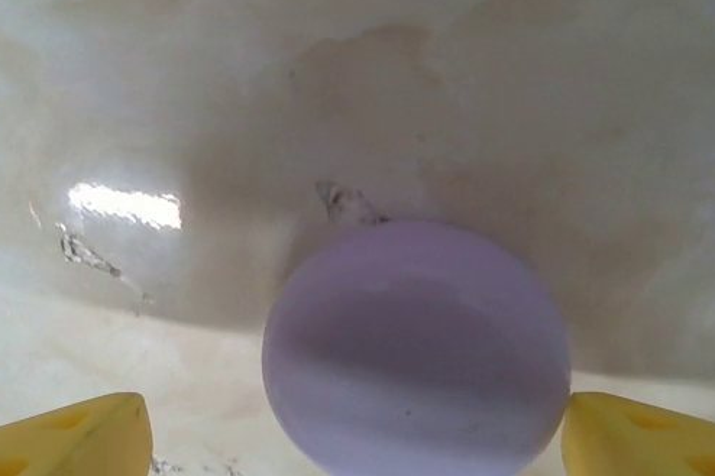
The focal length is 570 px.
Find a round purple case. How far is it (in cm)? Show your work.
Location: (416, 359)
Edge pixels: (270, 316), (565, 405)
Apparent size = √((565 - 270)² + (405 - 316)²) = 308 px
True size ≈ 4.9 cm
Distance = focal length × true size / apparent size = 570 × 4.9 / 308 = 9.1 cm
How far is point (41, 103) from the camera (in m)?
0.095
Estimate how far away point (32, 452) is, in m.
0.071
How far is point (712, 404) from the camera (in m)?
0.101
